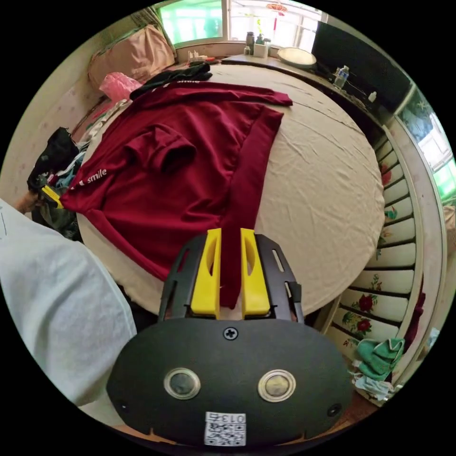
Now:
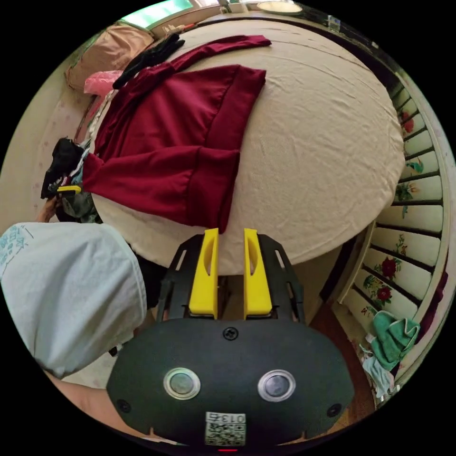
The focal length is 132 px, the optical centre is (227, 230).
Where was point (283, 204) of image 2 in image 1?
[302, 266]
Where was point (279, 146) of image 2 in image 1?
[301, 214]
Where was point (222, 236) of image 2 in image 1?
hidden
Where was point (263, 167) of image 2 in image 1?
[289, 232]
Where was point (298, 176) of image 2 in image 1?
[313, 242]
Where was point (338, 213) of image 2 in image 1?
[339, 269]
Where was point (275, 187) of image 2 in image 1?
[297, 251]
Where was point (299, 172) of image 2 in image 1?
[314, 238]
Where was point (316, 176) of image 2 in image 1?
[325, 241]
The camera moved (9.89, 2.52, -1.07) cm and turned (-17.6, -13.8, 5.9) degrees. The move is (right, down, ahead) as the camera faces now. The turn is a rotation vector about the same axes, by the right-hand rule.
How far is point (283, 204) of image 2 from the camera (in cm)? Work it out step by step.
Match in image 1: (302, 266)
Lens distortion: too large to triangulate
Estimated depth ≈ 18.9 cm
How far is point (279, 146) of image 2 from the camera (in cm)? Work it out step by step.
Match in image 1: (301, 214)
Lens distortion: too large to triangulate
Estimated depth ≈ 17.7 cm
